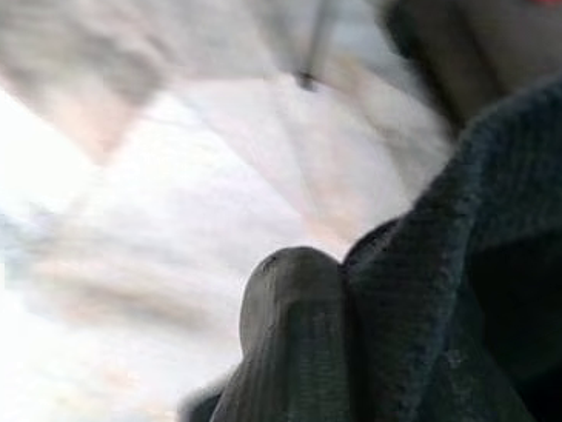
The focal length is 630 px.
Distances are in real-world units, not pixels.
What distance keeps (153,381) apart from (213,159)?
0.35 meters

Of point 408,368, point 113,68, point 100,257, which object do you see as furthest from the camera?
point 113,68

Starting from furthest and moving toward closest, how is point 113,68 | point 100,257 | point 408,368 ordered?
1. point 113,68
2. point 100,257
3. point 408,368

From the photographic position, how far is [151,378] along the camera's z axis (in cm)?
73.8

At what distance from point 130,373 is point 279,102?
562 mm

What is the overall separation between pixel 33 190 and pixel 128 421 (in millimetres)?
308

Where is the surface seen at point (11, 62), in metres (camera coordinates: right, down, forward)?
(-0.361, -0.198, 0.859)

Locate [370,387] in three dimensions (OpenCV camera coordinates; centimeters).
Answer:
(0.9, 1.7, 6.0)

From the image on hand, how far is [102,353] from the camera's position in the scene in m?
0.73

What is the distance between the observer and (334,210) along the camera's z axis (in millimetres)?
1038

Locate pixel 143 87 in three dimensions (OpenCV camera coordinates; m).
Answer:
(-0.205, -0.184, 0.953)

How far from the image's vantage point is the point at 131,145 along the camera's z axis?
888 mm

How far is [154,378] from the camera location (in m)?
0.74

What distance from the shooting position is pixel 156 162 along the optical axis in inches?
35.20

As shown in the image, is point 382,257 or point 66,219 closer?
point 382,257

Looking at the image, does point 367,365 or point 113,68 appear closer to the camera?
point 367,365

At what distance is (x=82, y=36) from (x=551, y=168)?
0.96 metres

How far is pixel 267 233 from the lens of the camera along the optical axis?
933 millimetres

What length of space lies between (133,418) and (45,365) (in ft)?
0.37

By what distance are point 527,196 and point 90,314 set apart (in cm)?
73.1

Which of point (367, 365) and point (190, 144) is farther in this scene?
point (190, 144)

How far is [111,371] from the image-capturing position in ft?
2.36

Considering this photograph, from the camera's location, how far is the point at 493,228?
0.228 feet
